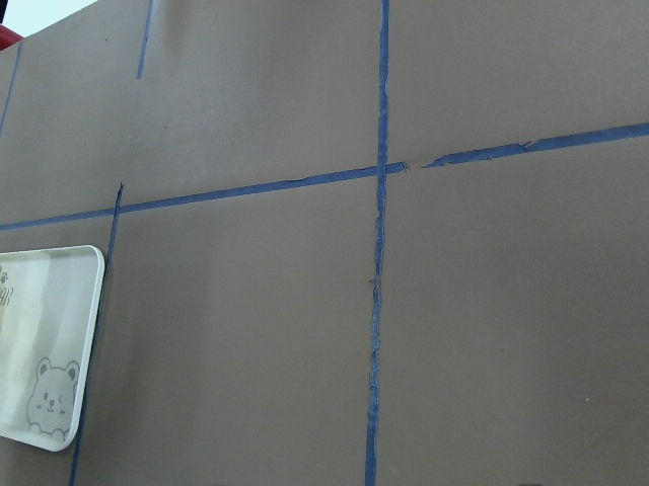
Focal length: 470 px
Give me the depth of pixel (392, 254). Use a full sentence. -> The range from the camera to pixel (392, 254) is 42.7 centimeters.
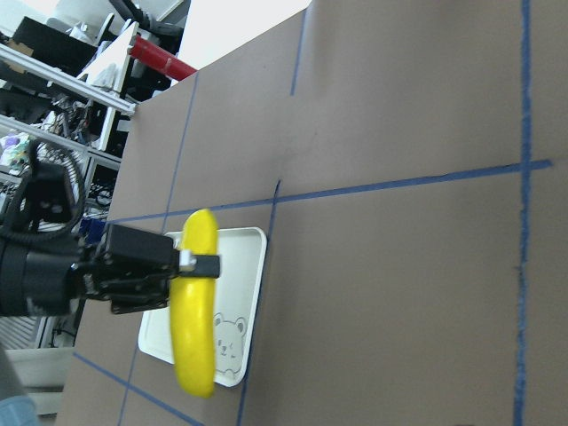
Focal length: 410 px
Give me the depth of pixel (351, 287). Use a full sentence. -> The range from the camera to pixel (351, 287) is 56.2 centimeters.
